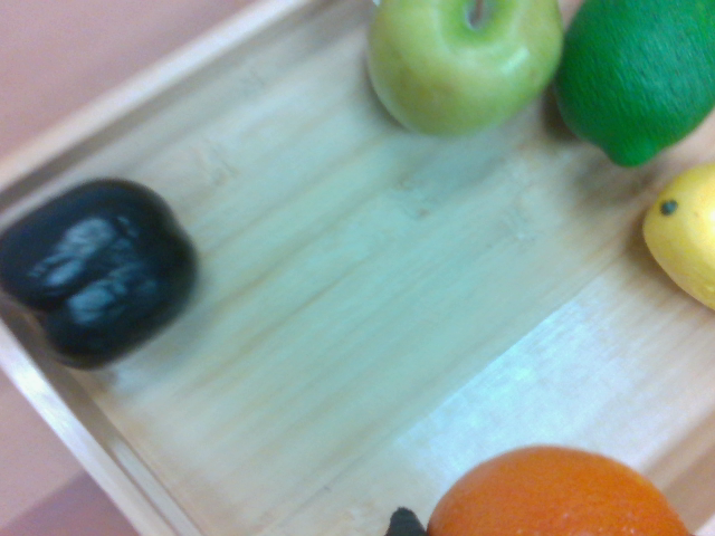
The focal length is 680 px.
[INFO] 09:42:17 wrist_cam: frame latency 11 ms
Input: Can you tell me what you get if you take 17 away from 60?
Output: Taking 17 away from 60 leaves 43.
Input: The spot at (649, 246) — depth, in cm? Answer in JSON.
Output: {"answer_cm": 27.9}
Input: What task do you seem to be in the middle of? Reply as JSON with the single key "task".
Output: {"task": "picking or sorting fruit and vegetables in a wooden tray"}
Input: What depth would a depth sensor at the camera report for the spot at (41, 460), in cm? Answer in JSON.
Output: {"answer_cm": 24.4}
Input: Depth to the spot at (223, 510), please. (in cm) Answer in JSON.
Output: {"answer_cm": 25.4}
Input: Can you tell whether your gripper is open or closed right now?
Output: Can't tell from this view
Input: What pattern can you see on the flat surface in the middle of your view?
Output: Diagonal wood grain
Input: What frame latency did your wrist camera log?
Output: The wrist camera logged a frame latency of 11 ms.
Input: Depth-wise, which is further back, the spot at (626, 418) or the dark fruit at (95, 269)? Answer in JSON.
Output: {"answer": "spot at (626, 418)"}
